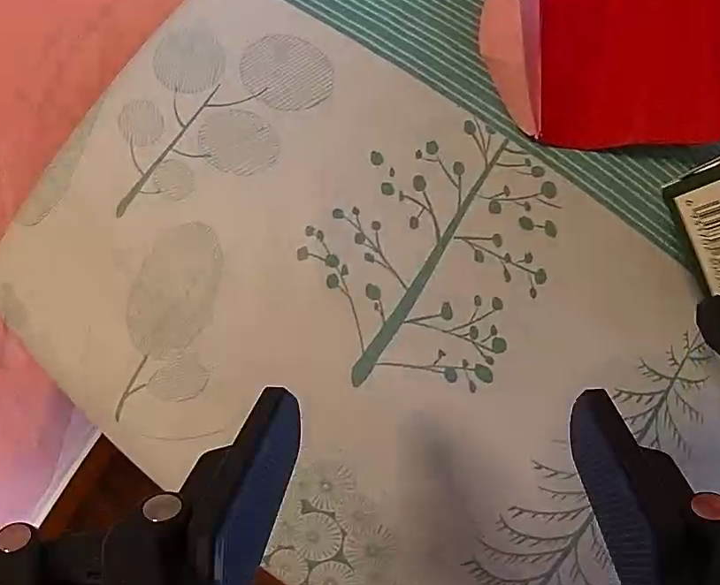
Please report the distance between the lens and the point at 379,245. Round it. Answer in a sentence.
The scene depth at the point at 379,245 is 7 inches.
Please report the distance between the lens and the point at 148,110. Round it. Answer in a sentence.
The scene depth at the point at 148,110 is 8 inches.
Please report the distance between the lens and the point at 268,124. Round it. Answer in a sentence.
The scene depth at the point at 268,124 is 8 inches.
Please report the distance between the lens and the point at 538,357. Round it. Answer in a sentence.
The scene depth at the point at 538,357 is 7 inches.
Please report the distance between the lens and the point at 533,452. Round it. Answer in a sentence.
The scene depth at the point at 533,452 is 7 inches.
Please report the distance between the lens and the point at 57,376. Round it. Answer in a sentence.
The scene depth at the point at 57,376 is 8 inches.
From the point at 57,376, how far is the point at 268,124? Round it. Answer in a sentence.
The real-world distance between the point at 57,376 and the point at 268,124 is approximately 5 inches.
